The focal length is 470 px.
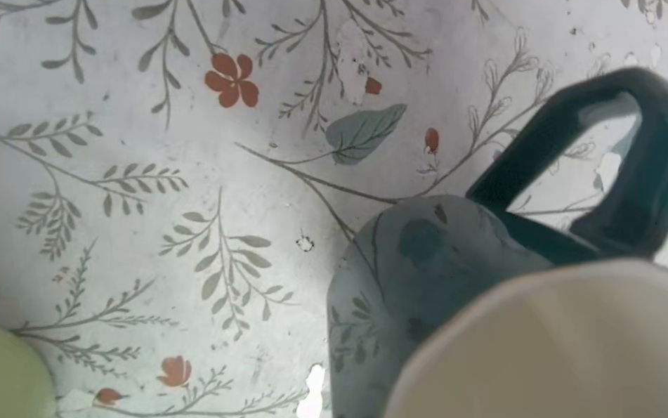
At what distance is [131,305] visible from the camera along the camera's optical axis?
7.20 inches

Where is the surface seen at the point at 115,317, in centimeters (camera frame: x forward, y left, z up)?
(18.3, 7.9, -3.7)

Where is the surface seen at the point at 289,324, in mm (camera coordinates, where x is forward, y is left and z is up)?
(189, 17, -42)

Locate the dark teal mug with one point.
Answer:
(513, 362)

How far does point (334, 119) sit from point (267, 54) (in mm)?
32

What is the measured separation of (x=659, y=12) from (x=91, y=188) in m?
0.23

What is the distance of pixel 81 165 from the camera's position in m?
0.17

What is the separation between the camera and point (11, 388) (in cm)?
15.7

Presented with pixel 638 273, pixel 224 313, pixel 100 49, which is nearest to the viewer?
pixel 638 273

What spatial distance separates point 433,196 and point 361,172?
2.9cm

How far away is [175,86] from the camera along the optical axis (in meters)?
0.17

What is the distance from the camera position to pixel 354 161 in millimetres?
180

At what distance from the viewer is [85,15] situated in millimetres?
163

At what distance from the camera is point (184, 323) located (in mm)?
186

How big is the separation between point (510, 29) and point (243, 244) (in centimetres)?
12.8

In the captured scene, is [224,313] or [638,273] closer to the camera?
[638,273]

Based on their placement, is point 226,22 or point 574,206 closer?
point 226,22

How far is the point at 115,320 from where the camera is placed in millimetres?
183
